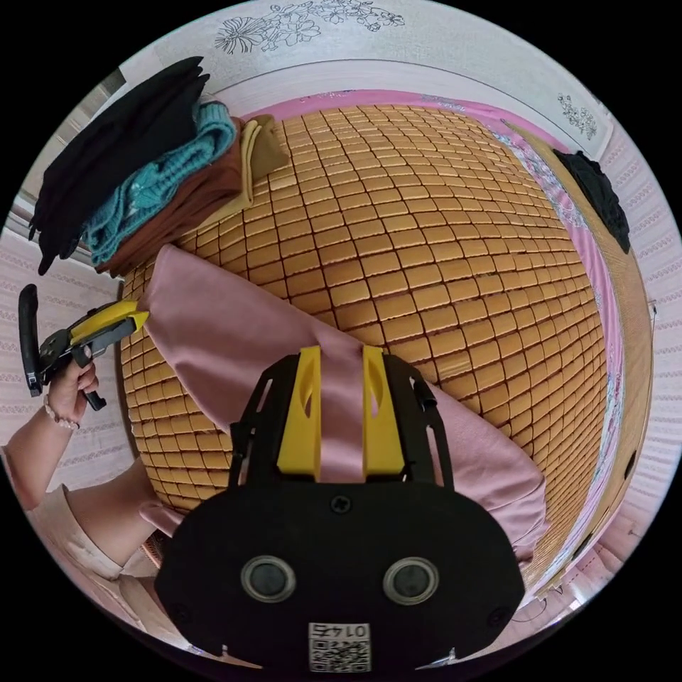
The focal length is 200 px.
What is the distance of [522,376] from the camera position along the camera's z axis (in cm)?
14.2

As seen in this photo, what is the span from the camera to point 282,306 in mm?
149
